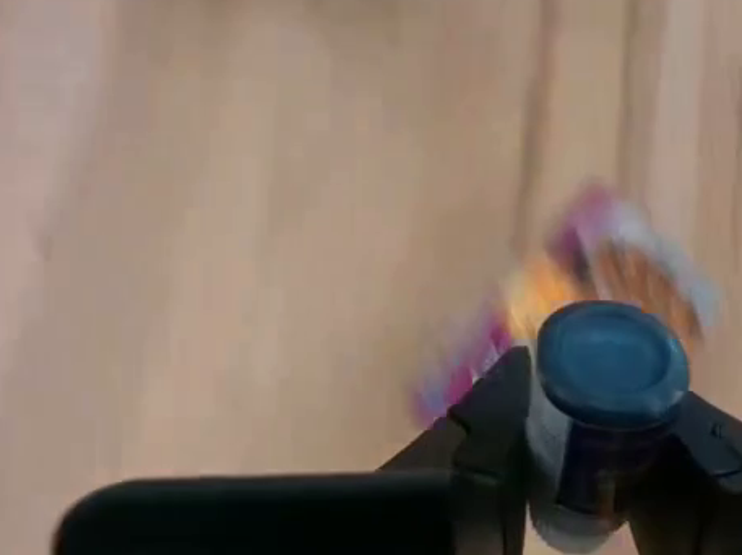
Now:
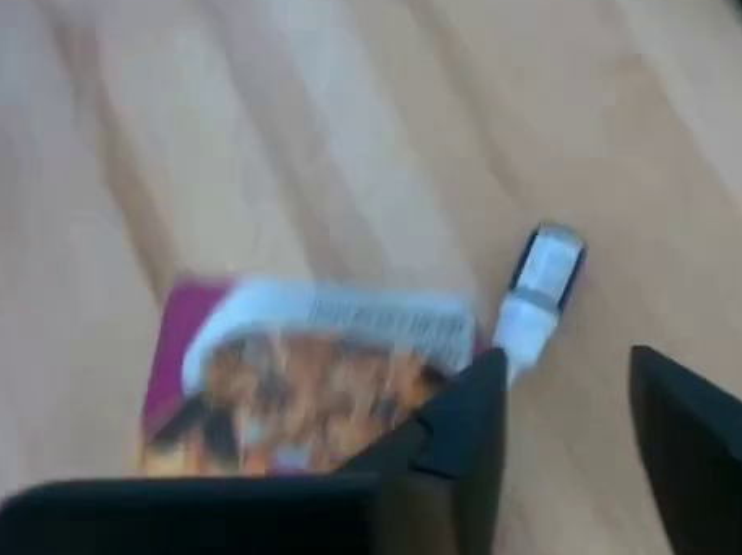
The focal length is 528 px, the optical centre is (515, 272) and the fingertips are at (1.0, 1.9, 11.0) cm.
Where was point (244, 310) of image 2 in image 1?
[621, 227]
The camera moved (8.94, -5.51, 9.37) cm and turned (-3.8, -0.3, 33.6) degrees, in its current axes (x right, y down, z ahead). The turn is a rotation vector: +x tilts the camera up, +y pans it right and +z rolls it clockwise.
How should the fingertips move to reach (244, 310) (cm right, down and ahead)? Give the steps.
Same point in image 1: (621, 227)
Lens distortion: small
With the camera's turn undone = (621, 227) rotated by (3.8, 0.3, -33.6) degrees = (572, 141)
Disparity in x = 572 - 244 = 328 px
Pixels from centre = 572 - 515 = 57 px
Depth = (focal length · move right - pixels from centre · move ahead) / disparity = (528 · 8.94 - 57 · 9.37) / 328 = (4720.32 - 534.09) / 328 = 4186.23 / 328 = 12.8 cm
Right of the camera = (x - centre x) · depth / focal length = (244 - 515) · 12.8 / 528 = -6.6 cm
Down from the camera = (y - centre y) · depth / focal length = (310 - 272) · 12.8 / 528 = 0.9 cm
Offset = (right, down, depth) - fingertips = (-6.6, 0.9, 12.8) - (1.0, 1.9, 11.0) = (-7.6, -1.0, 1.8) cm
Between the fingers? no
